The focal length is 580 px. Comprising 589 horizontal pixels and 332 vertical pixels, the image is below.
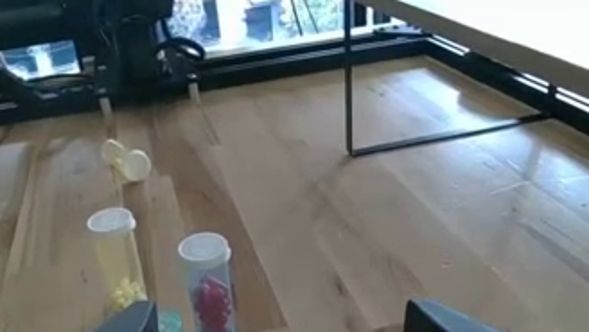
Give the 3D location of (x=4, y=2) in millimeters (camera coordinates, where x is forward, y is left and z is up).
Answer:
(962, 490, 276)

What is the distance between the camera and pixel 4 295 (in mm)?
371

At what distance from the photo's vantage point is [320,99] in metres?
0.68

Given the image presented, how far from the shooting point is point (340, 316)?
0.34m

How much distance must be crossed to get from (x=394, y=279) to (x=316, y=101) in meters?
0.34

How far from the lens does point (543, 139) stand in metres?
0.55

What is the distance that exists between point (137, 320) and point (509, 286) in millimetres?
316

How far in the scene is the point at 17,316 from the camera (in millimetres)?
349

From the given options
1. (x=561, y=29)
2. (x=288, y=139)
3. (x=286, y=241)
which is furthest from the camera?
(x=288, y=139)

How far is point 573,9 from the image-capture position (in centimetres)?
34.5

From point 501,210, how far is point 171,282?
24.6cm

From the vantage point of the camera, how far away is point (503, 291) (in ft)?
1.17

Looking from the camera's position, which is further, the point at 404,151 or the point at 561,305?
the point at 404,151

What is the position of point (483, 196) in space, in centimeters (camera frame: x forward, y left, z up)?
(46.2, -14.4, -2.5)

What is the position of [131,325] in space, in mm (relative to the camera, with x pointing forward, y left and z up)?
(87, 26, -25)

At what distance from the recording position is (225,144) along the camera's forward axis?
58.3 centimetres

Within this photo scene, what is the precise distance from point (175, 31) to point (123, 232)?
0.53 meters

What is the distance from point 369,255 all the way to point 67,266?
8.39 inches

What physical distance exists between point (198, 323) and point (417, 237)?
17.4cm

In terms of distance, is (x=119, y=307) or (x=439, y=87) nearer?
(x=119, y=307)

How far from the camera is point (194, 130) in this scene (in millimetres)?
625

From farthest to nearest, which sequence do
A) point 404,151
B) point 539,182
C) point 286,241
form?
point 404,151
point 539,182
point 286,241

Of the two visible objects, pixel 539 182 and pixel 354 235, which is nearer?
pixel 354 235
